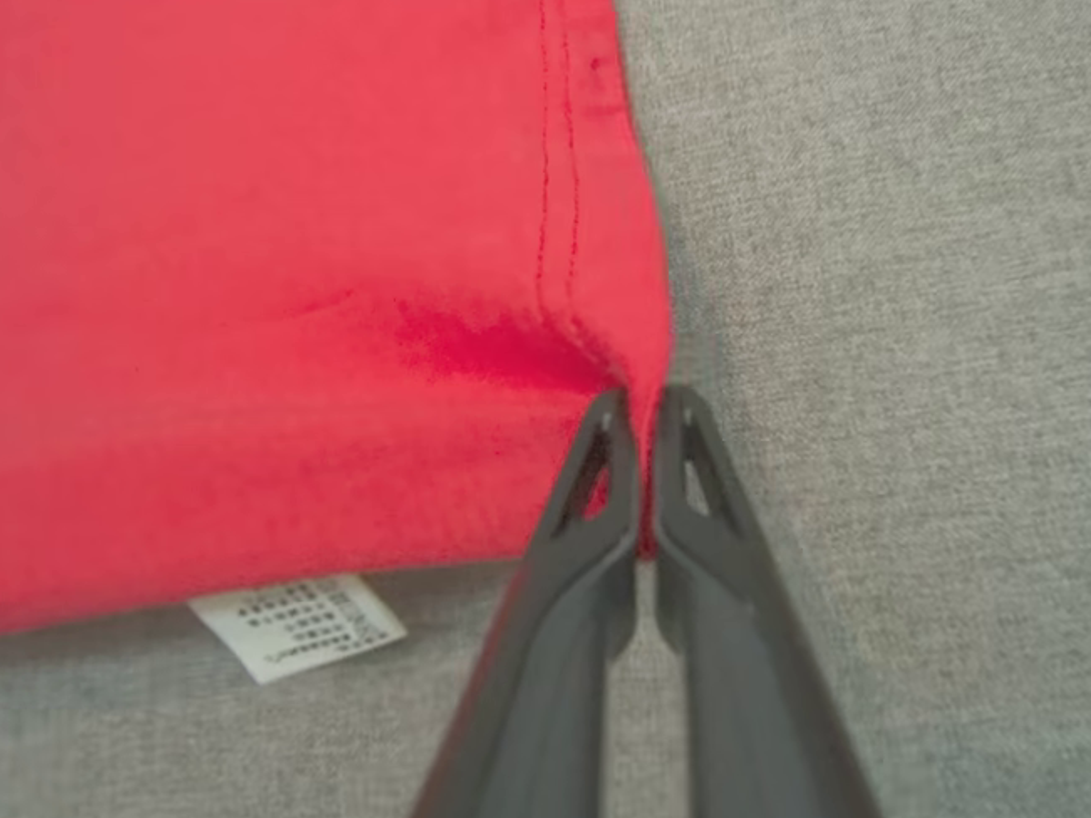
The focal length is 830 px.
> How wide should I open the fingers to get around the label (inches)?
0.6 inches.
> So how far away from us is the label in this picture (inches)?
6.1 inches.
